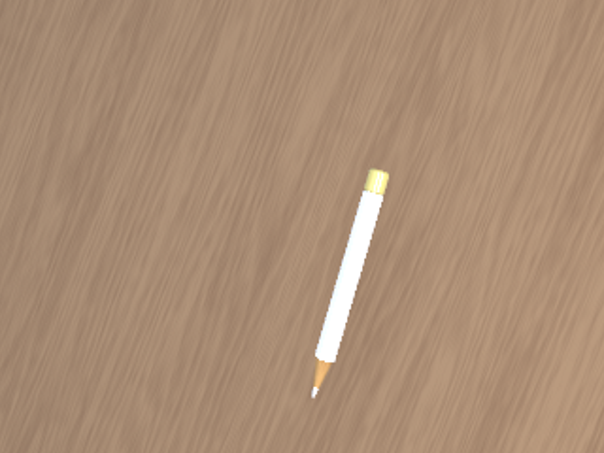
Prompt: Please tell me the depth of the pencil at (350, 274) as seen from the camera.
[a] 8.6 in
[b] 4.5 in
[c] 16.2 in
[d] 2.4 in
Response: [c] 16.2 in

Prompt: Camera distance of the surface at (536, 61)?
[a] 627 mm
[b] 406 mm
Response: [b] 406 mm

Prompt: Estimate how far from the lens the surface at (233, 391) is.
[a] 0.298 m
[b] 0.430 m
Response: [b] 0.430 m

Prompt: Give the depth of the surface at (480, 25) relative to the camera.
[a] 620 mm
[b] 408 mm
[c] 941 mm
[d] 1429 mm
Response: [b] 408 mm

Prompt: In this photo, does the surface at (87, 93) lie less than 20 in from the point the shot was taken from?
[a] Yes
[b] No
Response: [a] Yes

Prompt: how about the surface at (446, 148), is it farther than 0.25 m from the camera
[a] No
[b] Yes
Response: [b] Yes

